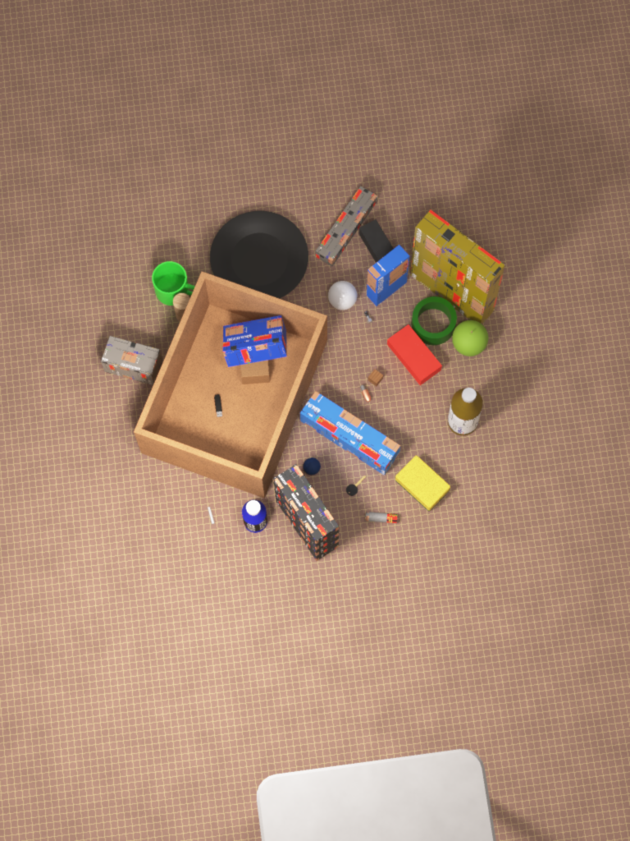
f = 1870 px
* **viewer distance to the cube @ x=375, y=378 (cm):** 425
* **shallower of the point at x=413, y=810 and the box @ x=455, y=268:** point at x=413, y=810
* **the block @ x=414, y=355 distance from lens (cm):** 425
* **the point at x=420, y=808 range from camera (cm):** 355
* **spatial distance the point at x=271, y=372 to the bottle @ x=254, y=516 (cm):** 38
